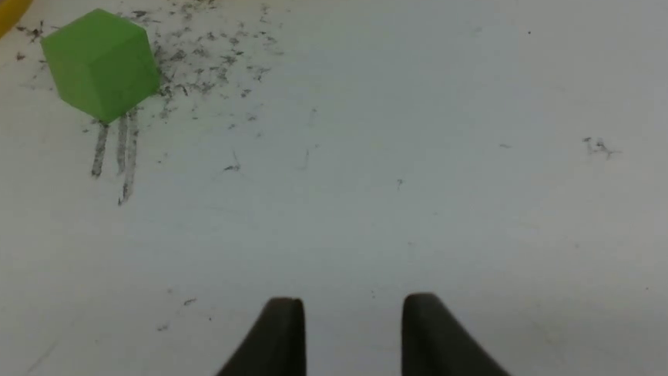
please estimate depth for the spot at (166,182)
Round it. 30 centimeters
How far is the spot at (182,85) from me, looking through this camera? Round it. 35 centimeters
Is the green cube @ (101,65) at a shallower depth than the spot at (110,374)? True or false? False
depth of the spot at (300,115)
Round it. 33 centimeters
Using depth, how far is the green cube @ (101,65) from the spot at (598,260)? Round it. 23 centimeters
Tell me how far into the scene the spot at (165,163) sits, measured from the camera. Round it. 31 centimeters
